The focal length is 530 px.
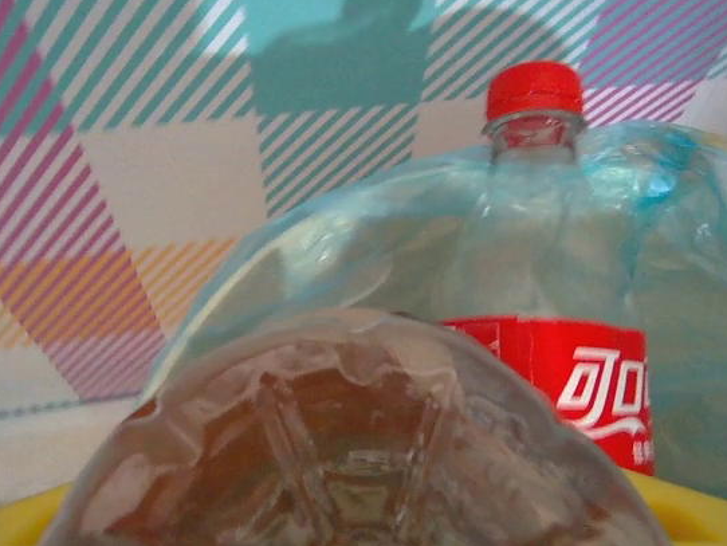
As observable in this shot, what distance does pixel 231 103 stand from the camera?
259 mm

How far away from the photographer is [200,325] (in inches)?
5.30

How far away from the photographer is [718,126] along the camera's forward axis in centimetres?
35.1

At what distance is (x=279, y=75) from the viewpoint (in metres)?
0.253

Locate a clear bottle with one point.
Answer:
[358, 487]

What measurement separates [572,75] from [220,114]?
0.170 meters

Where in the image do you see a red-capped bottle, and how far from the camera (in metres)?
[546, 353], 0.130 metres

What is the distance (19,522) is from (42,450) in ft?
1.355

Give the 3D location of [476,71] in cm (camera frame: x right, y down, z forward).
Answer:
(5.9, -10.5, 27.6)

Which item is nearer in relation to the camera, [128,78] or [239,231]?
[128,78]

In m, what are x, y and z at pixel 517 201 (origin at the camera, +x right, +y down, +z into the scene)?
(0.052, -0.024, 0.180)

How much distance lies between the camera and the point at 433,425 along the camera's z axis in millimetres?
71

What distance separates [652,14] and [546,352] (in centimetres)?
23.2

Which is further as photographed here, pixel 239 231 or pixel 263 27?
pixel 239 231

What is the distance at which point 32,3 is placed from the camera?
0.204 metres

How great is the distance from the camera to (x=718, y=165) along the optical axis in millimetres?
173

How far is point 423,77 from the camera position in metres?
0.272

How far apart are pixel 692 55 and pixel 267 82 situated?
23.9cm

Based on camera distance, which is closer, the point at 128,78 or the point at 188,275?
the point at 128,78
